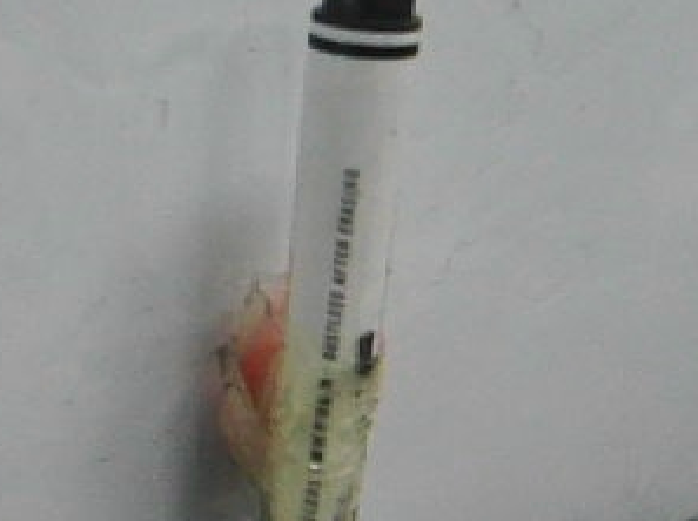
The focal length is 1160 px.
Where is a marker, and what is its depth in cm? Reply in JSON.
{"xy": [363, 36], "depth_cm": 14.8}
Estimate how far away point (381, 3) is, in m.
0.149
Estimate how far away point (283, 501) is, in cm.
17.7
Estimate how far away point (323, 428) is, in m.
0.170
